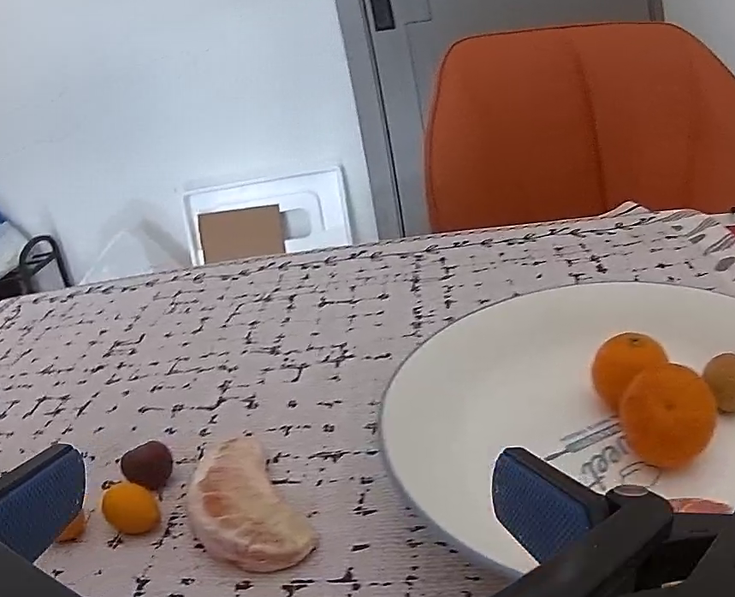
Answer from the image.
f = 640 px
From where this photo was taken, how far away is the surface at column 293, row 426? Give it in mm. 320 millimeters
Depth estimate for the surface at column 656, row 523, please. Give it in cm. 8.0 centimeters
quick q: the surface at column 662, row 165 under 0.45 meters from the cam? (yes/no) No
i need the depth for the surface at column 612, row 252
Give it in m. 0.440 meters
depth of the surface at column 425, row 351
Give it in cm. 29.8 centimeters
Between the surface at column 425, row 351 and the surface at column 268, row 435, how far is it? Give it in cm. 9.1 centimeters
